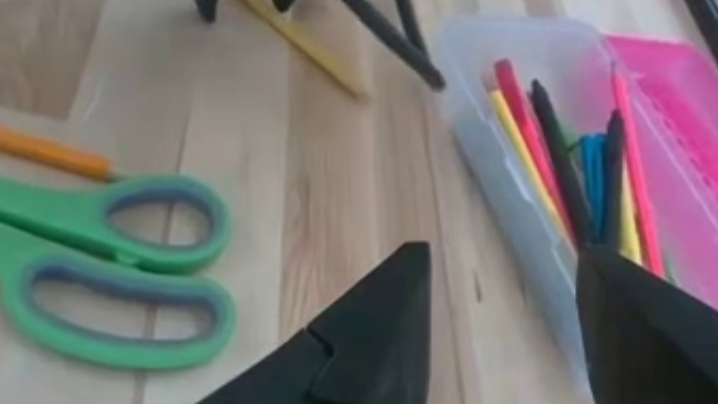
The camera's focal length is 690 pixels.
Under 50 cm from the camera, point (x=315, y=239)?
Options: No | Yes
Yes
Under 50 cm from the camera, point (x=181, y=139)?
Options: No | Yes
Yes
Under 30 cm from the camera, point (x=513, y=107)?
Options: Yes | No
No
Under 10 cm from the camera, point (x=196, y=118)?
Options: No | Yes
No
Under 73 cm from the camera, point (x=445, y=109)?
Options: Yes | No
Yes
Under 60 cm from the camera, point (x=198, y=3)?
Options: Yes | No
Yes
